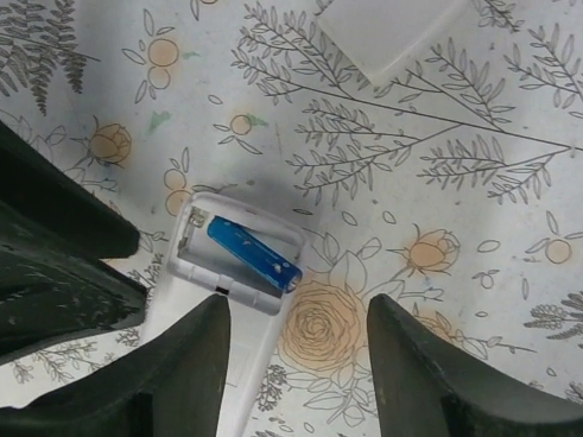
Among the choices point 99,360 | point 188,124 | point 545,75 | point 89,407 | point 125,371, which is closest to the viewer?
point 89,407

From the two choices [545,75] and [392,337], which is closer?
[392,337]

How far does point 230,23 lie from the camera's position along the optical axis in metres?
0.204

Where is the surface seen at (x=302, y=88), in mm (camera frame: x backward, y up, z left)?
(-202, 50, -4)

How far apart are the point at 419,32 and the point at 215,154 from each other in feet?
0.298

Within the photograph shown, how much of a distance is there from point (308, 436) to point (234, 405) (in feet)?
0.122

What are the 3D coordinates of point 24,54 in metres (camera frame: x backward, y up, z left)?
(-0.222, 0.069, 0.113)

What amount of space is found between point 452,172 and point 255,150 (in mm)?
78

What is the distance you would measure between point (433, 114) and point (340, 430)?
13.7 cm

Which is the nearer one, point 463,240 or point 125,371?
point 125,371

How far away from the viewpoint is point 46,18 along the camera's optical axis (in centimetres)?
21.8

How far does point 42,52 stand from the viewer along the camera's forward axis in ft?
0.723

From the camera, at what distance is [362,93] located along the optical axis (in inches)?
7.80

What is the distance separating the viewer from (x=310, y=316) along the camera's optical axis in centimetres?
21.3

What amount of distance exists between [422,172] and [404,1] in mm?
62

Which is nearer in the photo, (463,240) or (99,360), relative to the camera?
(463,240)

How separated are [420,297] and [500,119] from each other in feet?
0.243

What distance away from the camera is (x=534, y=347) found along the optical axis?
0.649 ft

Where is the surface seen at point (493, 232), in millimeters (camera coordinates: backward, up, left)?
(-195, -5, -78)

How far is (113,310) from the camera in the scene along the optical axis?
0.562 ft

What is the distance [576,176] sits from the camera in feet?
0.615

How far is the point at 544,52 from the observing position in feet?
0.605

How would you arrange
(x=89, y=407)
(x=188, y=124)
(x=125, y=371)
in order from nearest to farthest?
1. (x=89, y=407)
2. (x=125, y=371)
3. (x=188, y=124)
